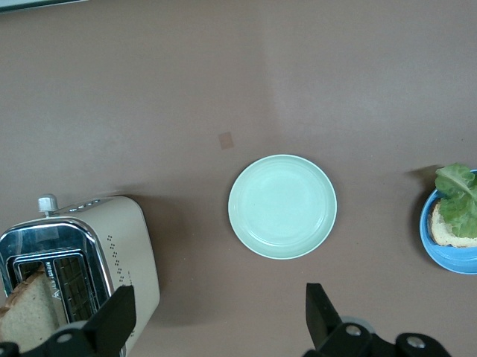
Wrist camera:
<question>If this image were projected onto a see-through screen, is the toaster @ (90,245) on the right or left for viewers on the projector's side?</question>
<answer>left</answer>
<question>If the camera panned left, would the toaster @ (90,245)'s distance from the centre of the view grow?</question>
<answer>no</answer>
